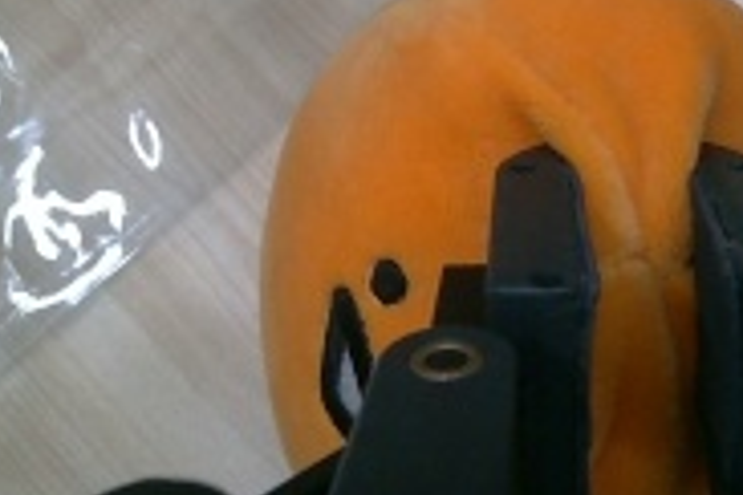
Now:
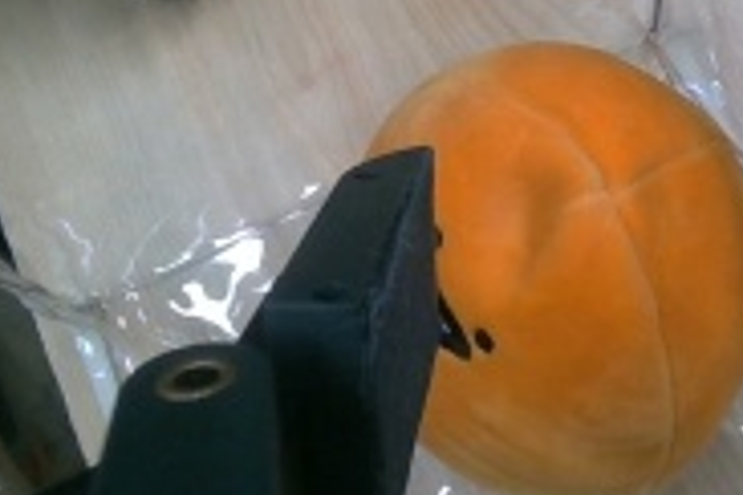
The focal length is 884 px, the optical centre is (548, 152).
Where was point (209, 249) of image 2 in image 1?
out of view
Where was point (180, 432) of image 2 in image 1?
on the gripper
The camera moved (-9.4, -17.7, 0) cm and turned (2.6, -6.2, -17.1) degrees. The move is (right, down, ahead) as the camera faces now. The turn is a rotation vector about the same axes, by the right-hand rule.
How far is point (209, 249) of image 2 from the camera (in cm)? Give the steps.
In image 1: out of view, so can't triangulate
Depth ≈ 32.5 cm
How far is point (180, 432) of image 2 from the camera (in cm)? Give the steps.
In image 1: it moves with the camera, so can't triangulate
Depth ≈ 6.2 cm
